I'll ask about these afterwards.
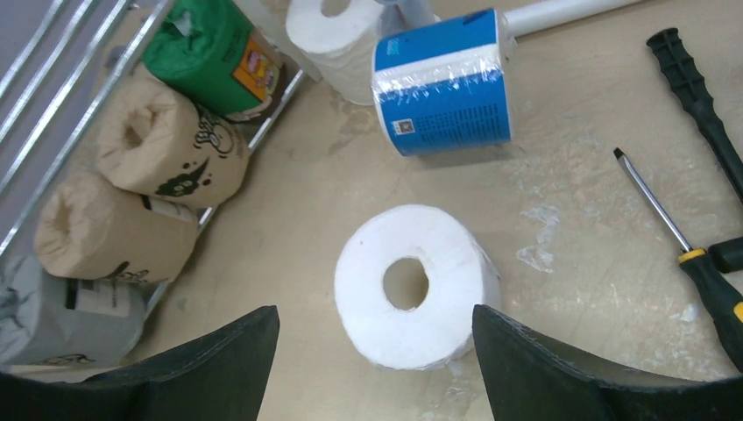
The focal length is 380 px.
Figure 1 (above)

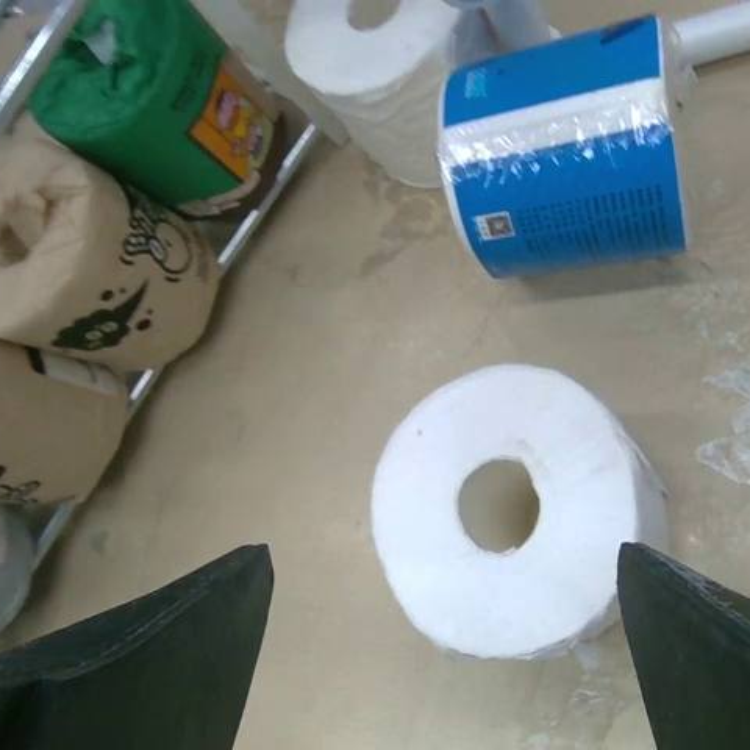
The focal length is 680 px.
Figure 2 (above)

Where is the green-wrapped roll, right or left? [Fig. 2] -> Left
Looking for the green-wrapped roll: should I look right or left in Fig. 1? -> Left
